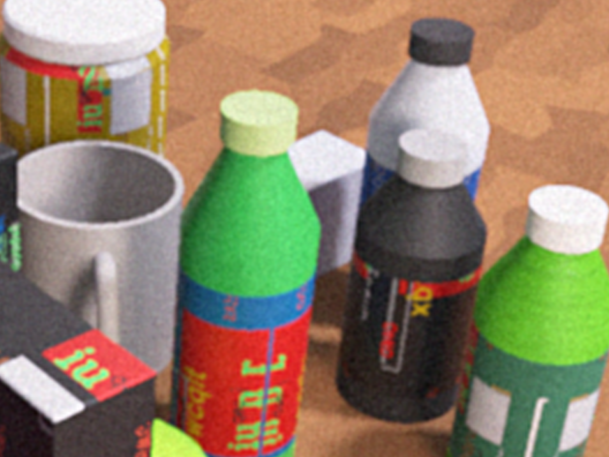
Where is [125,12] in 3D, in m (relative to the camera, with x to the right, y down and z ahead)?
(-0.090, -0.109, 0.739)

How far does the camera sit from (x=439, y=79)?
2.303 feet

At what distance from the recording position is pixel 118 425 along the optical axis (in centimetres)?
44.6

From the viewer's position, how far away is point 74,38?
70.8 centimetres

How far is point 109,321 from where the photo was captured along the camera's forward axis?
0.636 meters

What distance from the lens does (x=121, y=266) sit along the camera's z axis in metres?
0.664

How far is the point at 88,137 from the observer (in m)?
0.731

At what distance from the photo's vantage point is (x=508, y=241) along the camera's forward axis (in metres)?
0.856

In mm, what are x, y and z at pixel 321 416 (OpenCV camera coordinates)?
(8, 89, 699)

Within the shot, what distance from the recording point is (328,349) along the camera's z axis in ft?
2.449

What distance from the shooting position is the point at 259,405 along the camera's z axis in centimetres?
62.4
